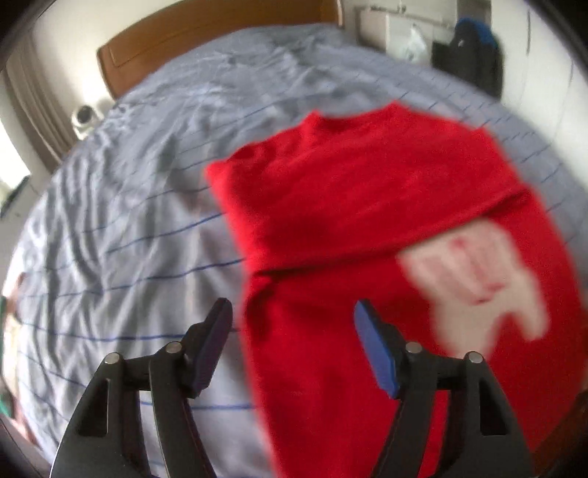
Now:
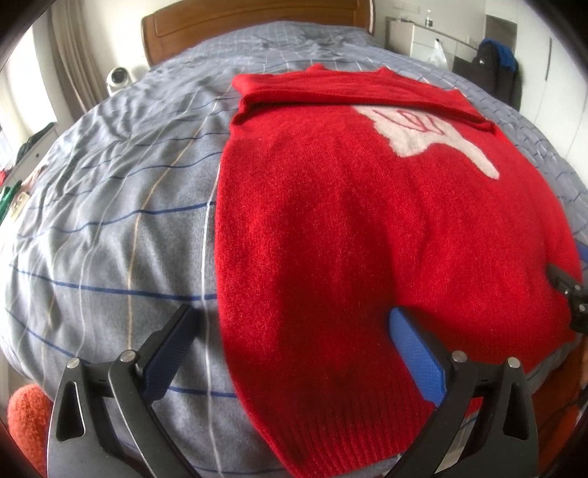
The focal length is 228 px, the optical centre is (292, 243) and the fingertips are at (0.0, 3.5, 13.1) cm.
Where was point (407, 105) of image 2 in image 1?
[459, 224]
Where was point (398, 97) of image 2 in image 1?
[446, 208]
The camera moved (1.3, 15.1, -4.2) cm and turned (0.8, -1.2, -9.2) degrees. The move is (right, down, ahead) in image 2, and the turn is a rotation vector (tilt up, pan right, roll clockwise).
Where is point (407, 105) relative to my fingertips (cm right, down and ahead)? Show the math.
Same point in image 1: (459, 224)
Lens distortion: too large to triangulate
Estimated depth: about 18.3 cm
Right of the camera: about 12.0 cm
Down from the camera: about -14.4 cm
From the fingertips = (right, down, depth) - fingertips = (12.0, -14.4, 18.3) - (0.0, 3.5, 13.1) = (12.0, -17.9, 5.2) cm
Between the fingers? no
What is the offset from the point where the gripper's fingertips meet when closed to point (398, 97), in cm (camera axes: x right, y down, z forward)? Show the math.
Same point in image 1: (446, 208)
Lens distortion: too large to triangulate
Estimated depth: about 18.9 cm
Right of the camera: about 11.5 cm
Down from the camera: about -15.8 cm
From the fingertips = (right, down, depth) - fingertips = (11.5, -15.8, 18.9) - (0.0, 3.5, 13.1) = (11.5, -19.3, 5.8) cm
Between the fingers? no
